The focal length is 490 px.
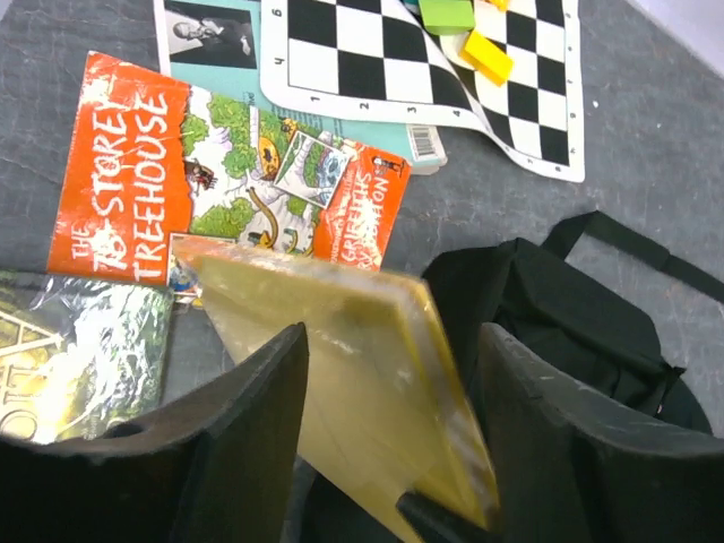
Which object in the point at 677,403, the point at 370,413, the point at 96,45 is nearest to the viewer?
the point at 370,413

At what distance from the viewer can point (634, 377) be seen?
391 mm

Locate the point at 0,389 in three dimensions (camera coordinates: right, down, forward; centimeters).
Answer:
(-20.3, 6.7, 28.9)

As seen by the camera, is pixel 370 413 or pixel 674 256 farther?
pixel 674 256

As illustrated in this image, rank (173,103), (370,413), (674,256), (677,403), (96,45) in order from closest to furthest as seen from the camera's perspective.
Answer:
1. (370,413)
2. (173,103)
3. (96,45)
4. (677,403)
5. (674,256)

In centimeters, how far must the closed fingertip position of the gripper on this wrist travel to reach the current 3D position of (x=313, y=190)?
19.3

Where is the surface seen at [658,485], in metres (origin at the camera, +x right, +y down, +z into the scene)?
(0.029, 0.021, 0.046)

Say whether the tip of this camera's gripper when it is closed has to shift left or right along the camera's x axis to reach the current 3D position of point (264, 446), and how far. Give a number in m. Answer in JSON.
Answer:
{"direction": "left", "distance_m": 0.029}

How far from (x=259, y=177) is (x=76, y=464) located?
0.924 feet

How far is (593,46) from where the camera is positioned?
50.5cm

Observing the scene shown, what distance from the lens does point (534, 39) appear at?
47.3cm

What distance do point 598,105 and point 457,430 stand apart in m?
0.48

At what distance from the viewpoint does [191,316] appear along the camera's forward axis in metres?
0.34

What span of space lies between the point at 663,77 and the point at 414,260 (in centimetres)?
40.5

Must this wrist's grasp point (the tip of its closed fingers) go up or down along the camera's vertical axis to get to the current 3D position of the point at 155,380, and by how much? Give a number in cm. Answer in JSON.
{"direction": "down", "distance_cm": 5.1}

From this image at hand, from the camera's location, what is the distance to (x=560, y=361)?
1.204 feet

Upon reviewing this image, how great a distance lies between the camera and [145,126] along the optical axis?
28.8cm

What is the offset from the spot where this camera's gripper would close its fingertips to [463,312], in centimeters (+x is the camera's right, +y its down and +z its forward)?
(5.8, 0.8, 17.3)

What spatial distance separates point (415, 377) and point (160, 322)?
0.24 metres

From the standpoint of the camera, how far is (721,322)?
20.92 inches

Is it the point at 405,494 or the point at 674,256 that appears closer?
the point at 405,494

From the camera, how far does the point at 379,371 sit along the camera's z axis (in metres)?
0.14

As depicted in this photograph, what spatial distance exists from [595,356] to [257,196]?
0.29 m

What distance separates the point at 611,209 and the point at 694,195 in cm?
14.1

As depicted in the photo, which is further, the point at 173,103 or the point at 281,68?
the point at 281,68

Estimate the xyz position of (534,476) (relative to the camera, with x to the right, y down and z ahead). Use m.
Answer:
(0.032, 0.038, 0.088)

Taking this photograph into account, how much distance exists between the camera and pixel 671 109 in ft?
1.77
